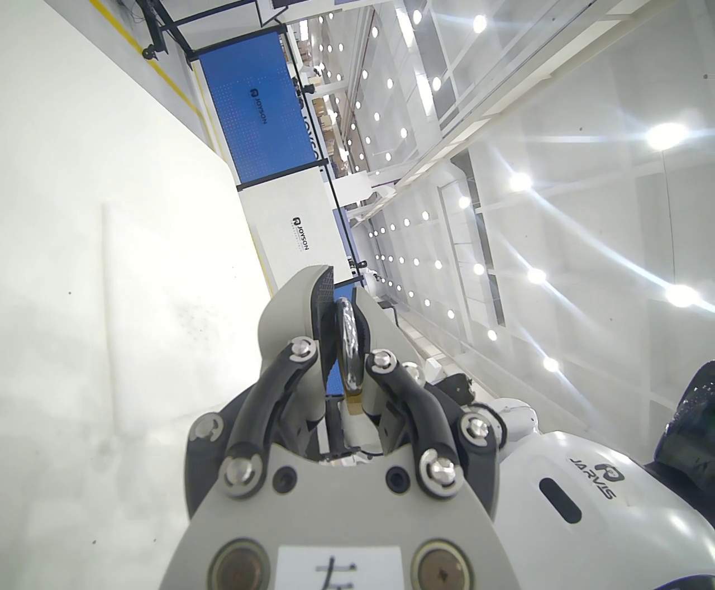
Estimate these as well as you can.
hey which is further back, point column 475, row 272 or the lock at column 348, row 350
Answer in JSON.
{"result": "point column 475, row 272"}
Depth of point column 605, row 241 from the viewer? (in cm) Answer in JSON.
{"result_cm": 310}
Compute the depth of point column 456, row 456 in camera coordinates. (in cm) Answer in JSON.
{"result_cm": 7}
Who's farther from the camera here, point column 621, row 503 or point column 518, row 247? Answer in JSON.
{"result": "point column 518, row 247"}
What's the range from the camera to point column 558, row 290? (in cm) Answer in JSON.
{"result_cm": 384}
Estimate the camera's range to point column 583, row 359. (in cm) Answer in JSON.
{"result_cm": 377}
